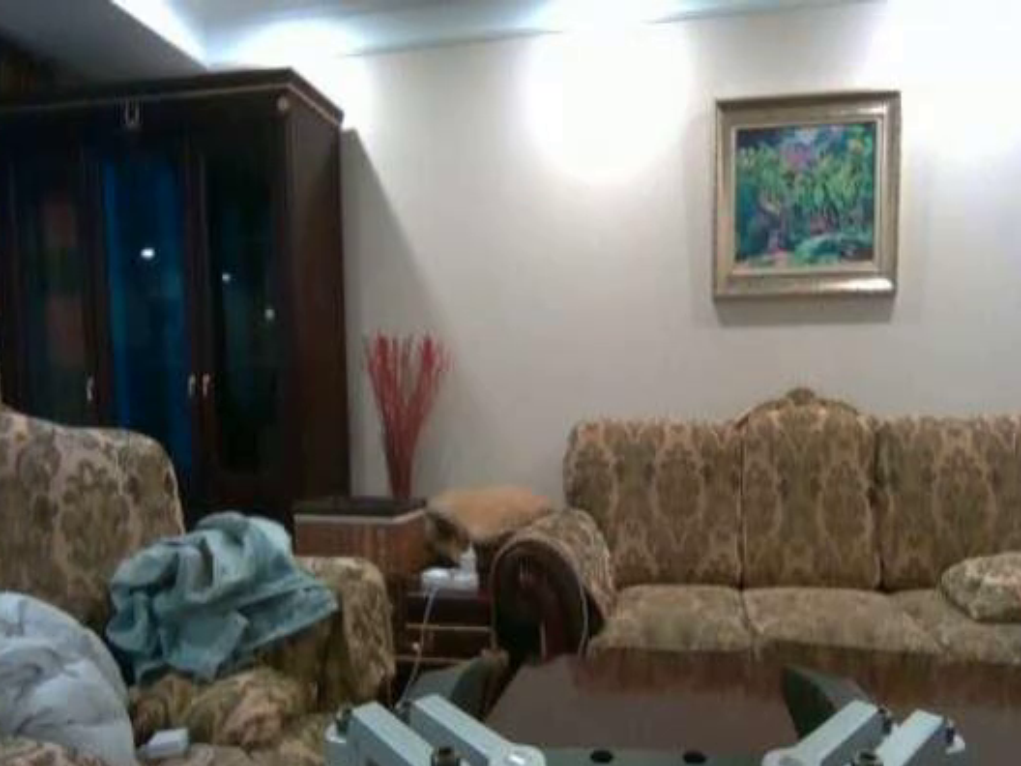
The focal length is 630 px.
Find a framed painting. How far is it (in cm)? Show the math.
Position in the image: (807, 165)
Endpoints: (716, 194), (898, 194)
Apparent size = 898 - 716 = 182 px
True size ≈ 80.9 cm
Distance from the camera = focal length * true size / apparent size = 630 * 80.9 / 182 = 280.0 cm
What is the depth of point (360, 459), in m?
3.271
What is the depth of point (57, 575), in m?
1.528
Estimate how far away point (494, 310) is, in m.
3.115
